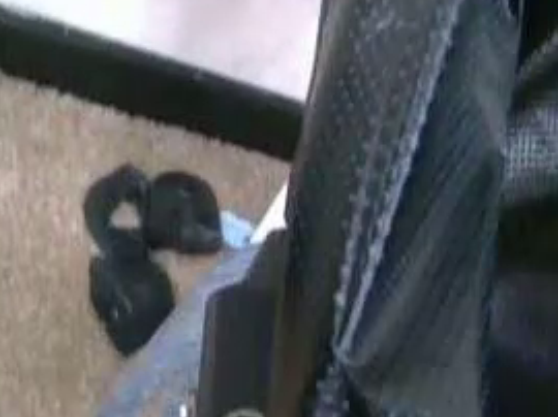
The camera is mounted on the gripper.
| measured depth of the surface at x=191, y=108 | 21.9 inches |
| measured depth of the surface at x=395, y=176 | 3.3 inches |
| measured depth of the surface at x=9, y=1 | 19.1 inches |
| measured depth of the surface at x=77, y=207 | 19.7 inches |
